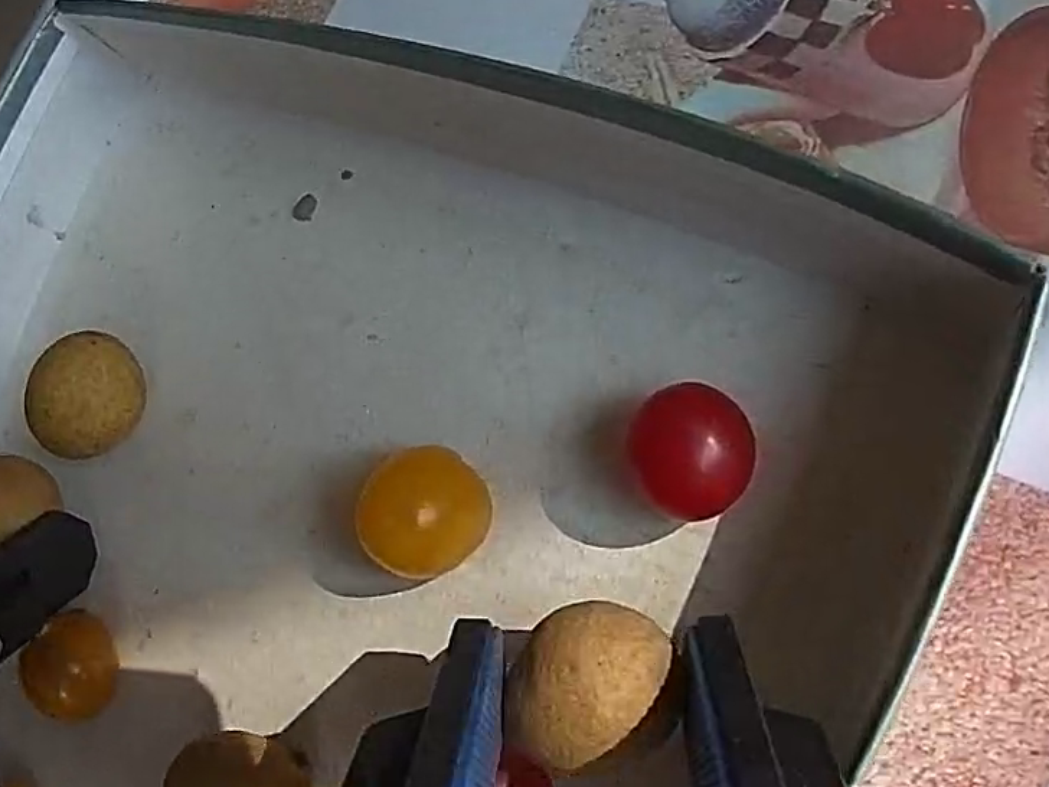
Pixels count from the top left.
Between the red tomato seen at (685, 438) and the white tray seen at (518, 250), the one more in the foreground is the red tomato.
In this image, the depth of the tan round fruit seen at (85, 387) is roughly 0.151 meters.
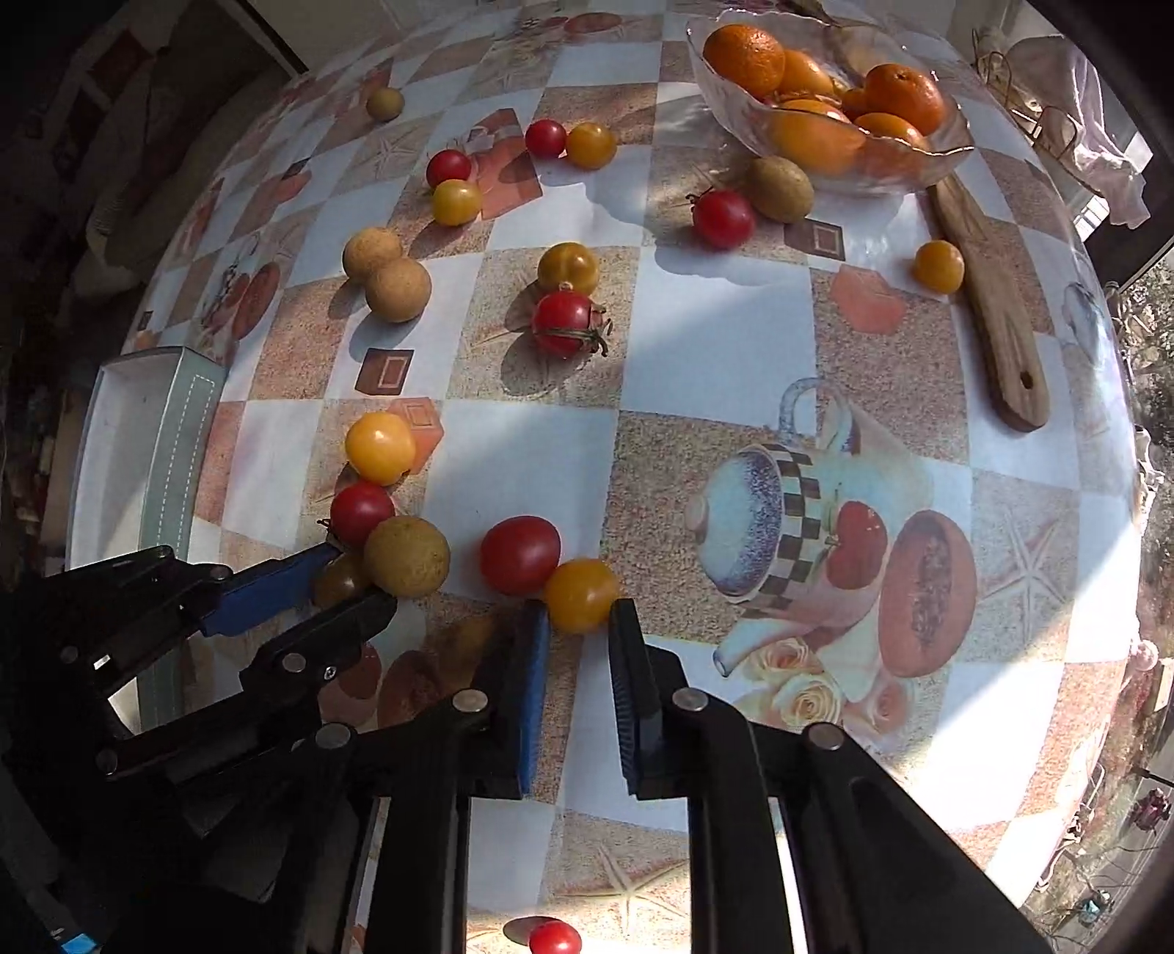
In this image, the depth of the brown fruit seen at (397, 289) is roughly 0.142 meters.
